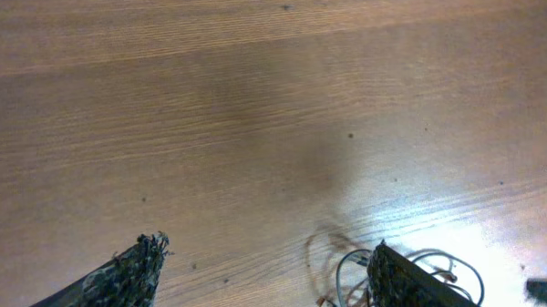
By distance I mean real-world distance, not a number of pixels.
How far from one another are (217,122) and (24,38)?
20.5 cm

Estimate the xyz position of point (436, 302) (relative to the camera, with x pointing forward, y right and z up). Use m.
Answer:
(0.067, 0.037, -0.034)

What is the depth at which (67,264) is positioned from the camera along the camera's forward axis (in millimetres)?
303

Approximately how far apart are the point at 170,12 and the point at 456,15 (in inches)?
14.58

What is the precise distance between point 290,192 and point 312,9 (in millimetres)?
221

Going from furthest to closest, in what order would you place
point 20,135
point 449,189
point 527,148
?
point 527,148
point 449,189
point 20,135

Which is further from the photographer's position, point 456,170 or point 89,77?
point 456,170

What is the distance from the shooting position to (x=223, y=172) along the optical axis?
337mm

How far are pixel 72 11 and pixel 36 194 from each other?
19.0 centimetres

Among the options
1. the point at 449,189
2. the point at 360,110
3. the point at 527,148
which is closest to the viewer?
the point at 360,110

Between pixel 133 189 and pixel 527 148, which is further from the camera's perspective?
pixel 527 148

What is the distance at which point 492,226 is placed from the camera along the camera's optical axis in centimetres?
42.6

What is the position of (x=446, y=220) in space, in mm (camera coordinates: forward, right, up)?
(407, 238, -92)

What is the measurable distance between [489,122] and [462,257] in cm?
19.5

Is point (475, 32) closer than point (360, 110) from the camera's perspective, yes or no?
No

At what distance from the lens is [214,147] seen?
334 millimetres

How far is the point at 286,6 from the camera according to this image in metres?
0.348

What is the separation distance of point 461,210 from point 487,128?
122 millimetres

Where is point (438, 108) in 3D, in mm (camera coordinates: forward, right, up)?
(399, 223, 60)

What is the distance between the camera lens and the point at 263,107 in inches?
13.59

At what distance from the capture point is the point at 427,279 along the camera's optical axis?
2.83 inches

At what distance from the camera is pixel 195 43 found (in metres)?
0.326

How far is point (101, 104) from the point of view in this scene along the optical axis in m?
0.306
